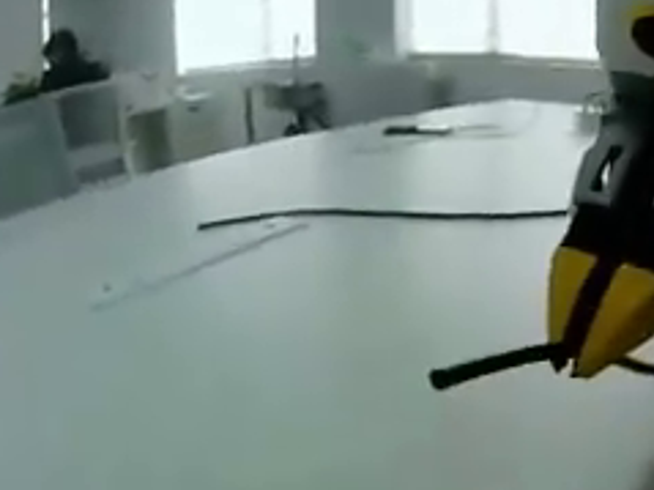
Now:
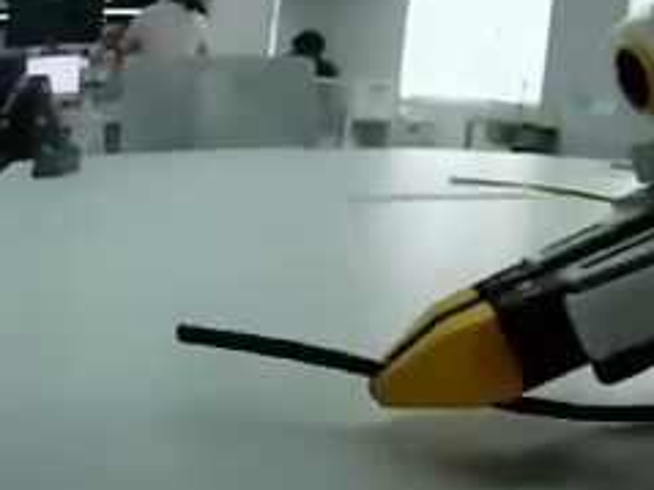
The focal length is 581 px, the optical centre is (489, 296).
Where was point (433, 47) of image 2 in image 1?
[203, 18]
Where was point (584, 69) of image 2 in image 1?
[355, 15]
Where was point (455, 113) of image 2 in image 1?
[232, 82]
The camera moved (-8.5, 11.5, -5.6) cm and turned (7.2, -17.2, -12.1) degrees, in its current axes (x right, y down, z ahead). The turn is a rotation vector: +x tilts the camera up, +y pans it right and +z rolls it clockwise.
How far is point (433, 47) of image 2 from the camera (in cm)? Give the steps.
Same point in image 1: (203, 18)
Lens distortion: too large to triangulate
Depth by eye ≈ 442.2 cm
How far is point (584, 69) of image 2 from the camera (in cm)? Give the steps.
Same point in image 1: (355, 15)
Lens distortion: too large to triangulate
Depth by eye ≈ 326.6 cm
